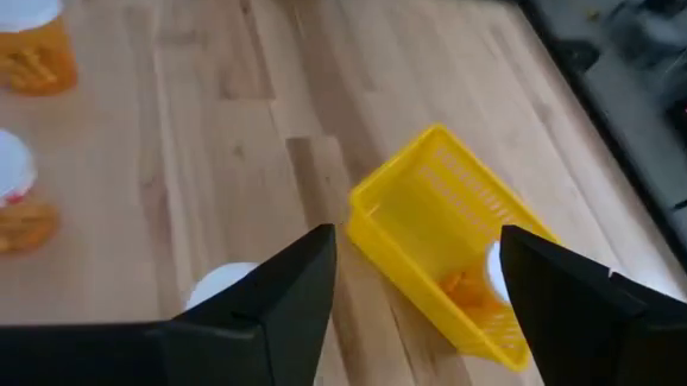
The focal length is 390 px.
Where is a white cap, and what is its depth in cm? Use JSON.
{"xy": [30, 0], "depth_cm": 21.4}
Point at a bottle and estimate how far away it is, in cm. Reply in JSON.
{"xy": [27, 213], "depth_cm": 19.3}
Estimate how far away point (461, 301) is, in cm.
30.3
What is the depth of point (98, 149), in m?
0.249
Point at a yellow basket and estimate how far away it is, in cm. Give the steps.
Position in the image: (434, 206)
Opposite edges: (414, 302), (517, 201)
Size in pixels = √((517 - 414)² + (302 - 201)²) = 144 px
Actual size ≈ 11.3 cm
Distance = focal length × actual size / size in pixels = 390 × 11.3 / 144 = 30.6 cm
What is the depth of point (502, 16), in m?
0.575
